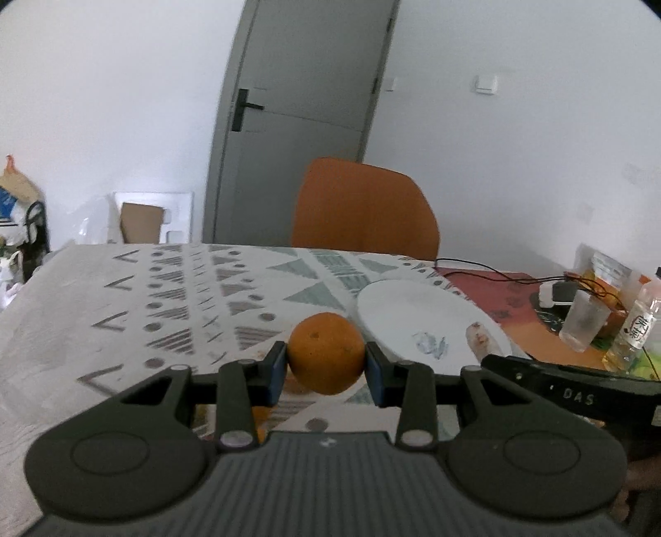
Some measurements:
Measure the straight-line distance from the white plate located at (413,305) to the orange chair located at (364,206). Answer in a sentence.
I'd say 51.7 cm.
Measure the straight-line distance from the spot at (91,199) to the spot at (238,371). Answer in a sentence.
I'd say 176.1 cm.
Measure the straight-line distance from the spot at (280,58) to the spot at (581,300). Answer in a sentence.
I'd say 165.6 cm.
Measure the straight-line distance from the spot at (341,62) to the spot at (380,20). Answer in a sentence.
I'd say 42.0 cm.
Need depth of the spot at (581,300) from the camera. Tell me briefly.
43.0 cm, roughly.
